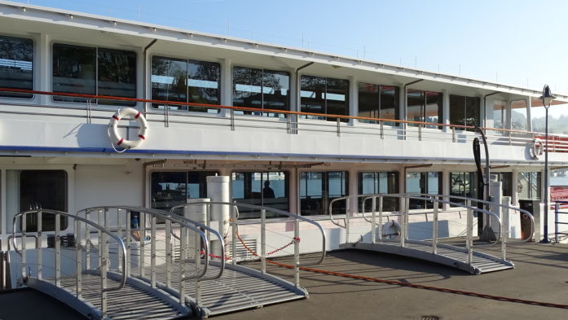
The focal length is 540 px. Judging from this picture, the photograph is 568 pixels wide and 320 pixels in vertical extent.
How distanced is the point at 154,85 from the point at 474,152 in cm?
977

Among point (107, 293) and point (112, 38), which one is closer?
point (107, 293)

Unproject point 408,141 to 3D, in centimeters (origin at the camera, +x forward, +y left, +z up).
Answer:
(1693, -390, 58)

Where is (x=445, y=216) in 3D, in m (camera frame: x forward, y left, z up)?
(18.73, -5.59, -1.98)

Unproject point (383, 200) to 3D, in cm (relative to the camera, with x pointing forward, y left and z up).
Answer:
(1822, -335, -138)

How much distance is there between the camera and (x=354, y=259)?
518 inches

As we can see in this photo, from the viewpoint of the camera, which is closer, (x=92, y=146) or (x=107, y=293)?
(x=107, y=293)

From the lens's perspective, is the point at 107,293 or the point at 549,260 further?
the point at 549,260

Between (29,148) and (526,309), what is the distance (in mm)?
9494

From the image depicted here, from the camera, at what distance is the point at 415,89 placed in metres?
19.5

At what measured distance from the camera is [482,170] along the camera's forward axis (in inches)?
712

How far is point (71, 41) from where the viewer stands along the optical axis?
1278 centimetres

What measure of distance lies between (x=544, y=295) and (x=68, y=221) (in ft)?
33.5

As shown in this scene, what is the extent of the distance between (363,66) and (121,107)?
7236mm

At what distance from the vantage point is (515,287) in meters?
9.96

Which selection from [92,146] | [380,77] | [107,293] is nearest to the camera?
[107,293]

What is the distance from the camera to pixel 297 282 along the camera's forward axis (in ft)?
30.5

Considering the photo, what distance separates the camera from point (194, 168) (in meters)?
14.1

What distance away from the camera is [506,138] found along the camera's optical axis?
68.9ft

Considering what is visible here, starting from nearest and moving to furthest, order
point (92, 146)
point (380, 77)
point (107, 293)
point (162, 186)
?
point (107, 293) < point (92, 146) < point (162, 186) < point (380, 77)

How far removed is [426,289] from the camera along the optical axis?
987 centimetres

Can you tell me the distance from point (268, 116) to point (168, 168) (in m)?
3.53

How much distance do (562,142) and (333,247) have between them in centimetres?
1274
